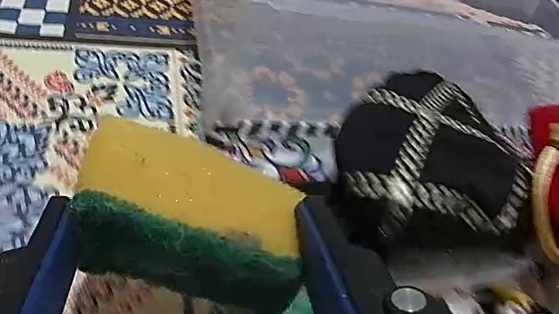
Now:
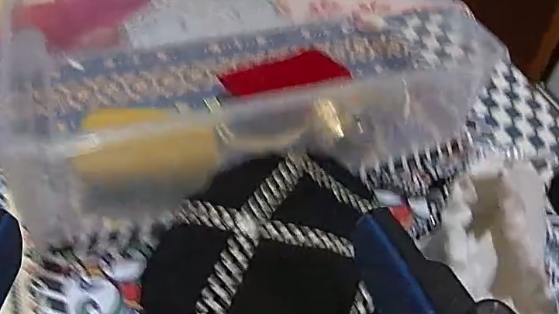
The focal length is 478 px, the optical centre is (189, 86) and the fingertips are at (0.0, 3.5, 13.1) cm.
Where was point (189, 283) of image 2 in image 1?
[386, 145]
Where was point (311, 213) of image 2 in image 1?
[468, 121]
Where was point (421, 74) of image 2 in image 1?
[520, 71]
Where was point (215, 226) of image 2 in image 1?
[401, 107]
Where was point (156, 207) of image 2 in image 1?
[311, 115]
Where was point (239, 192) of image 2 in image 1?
[414, 91]
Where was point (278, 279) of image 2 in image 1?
[456, 154]
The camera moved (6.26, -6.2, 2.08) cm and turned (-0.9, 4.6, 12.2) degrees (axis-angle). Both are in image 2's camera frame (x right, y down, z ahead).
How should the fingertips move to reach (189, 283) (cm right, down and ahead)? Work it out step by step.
Same point in image 1: (386, 145)
Lens distortion: noticeable, but triangulation still works here
With the camera's turn undone = (386, 145) rotated by (0.9, -4.6, -12.2) degrees = (349, 98)
Parallax in y = 98 - 283 = -185 px
Pixels from centre = 98 - 86 = 12 px
Depth = (focal length * move down - pixels from centre * move ahead) / parallax = (478 * (-6.2) - 12 * 2.08) / (-185) = (-2963.6 - 24.96) / (-185) = -2988.56 / (-185) = 16.2 cm
Right of the camera: about 0.0 cm
Down from the camera: about 7.1 cm
Offset = (right, down, depth) - fingertips = (0.0, 7.1, 16.2) - (0.0, 3.5, 13.1) = (0.0, 3.6, 3.1) cm
Between the fingers? no
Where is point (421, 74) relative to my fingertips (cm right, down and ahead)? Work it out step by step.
Same point in image 1: (520, 71)
Lens distortion: too large to triangulate
Depth: about 20.3 cm
Right of the camera: about 10.8 cm
Down from the camera: about -0.6 cm
Offset = (right, down, depth) - fingertips = (10.8, -0.6, 20.3) - (0.0, 3.5, 13.1) = (10.8, -4.1, 7.2) cm
Between the fingers? no
